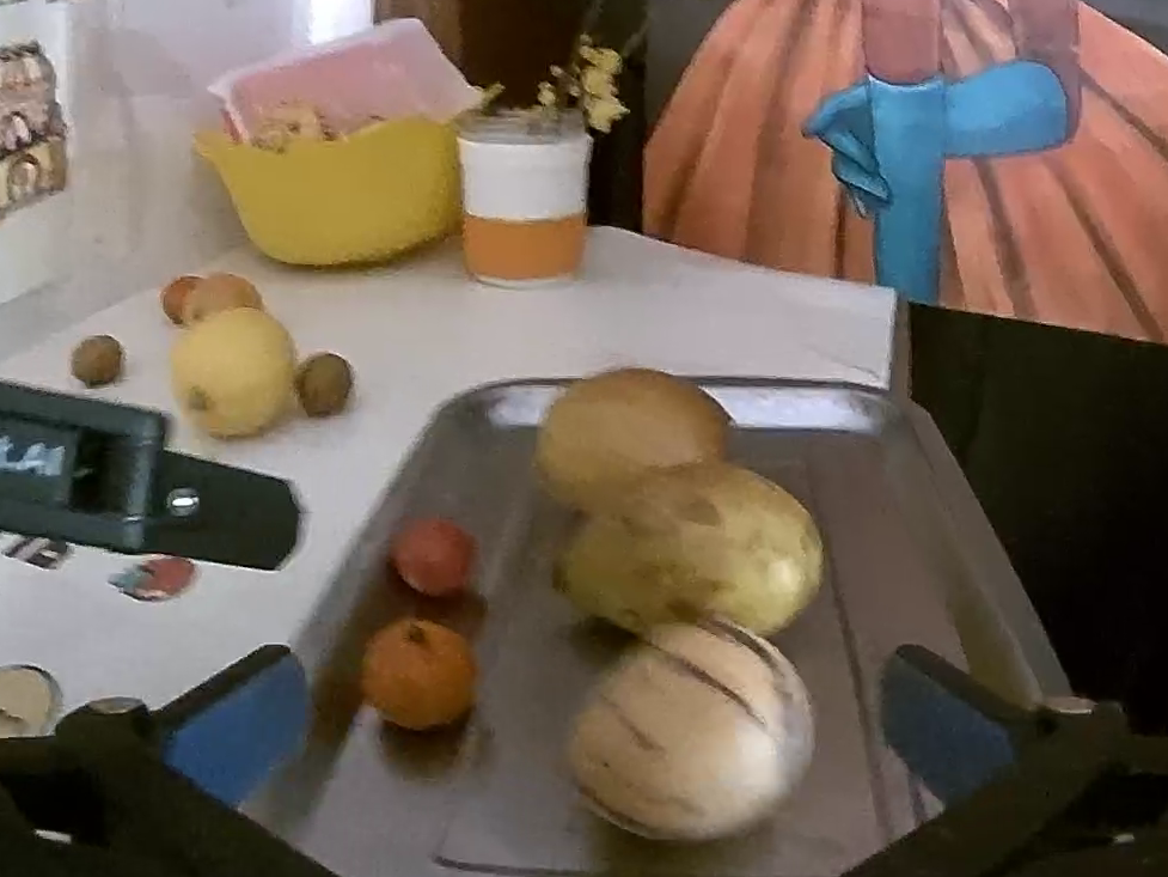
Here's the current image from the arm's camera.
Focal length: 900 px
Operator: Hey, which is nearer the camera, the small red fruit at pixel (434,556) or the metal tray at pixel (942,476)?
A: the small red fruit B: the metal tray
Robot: A: the small red fruit
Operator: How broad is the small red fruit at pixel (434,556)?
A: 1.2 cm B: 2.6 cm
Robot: B: 2.6 cm
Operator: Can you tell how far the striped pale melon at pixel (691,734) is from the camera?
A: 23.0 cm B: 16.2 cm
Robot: B: 16.2 cm
